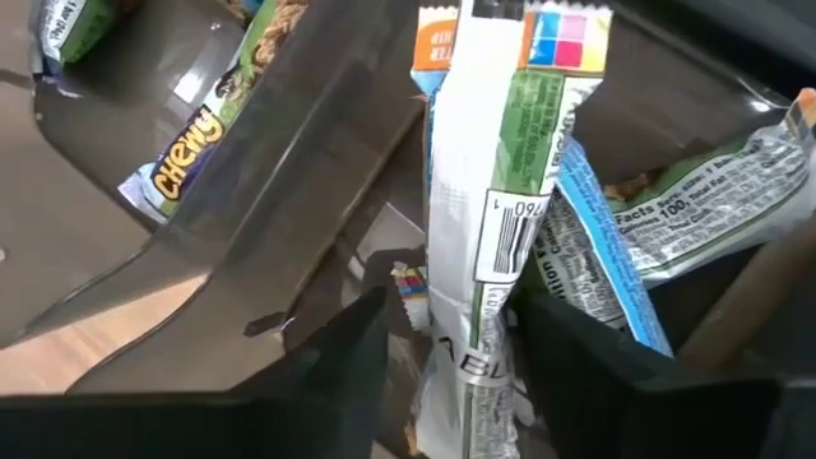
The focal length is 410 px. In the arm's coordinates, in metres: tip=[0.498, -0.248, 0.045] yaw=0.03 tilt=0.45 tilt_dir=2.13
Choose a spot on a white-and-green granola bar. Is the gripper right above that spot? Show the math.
White-and-green granola bar: pixel (491, 191)
Going straight down, the gripper lands at: (454, 301)
Error right in the image ≈ 0.011 m
Error up in the image ≈ 0.027 m
Image right, in the arm's axes = (cos(yaw), sin(yaw)) = (cos(0.03), sin(0.03)) = (1.000, 0.030)
Image up, in the arm's axes = (-sin(yaw), cos(yaw)) = (-0.030, 1.000)
Move = error right × image right + error up × image up = 0.011 × (1.000, 0.030) + 0.027 × (-0.030, 1.000) = (0.010, 0.027) m
Goal = tip + move = (0.498, -0.248) + (0.010, 0.027) = (0.508, -0.221) m
Distance to move = √(0.010² + 0.027²) = 0.029 m
Lined up (within 0.02 m)? 0.029 ≥ 0.02, so no
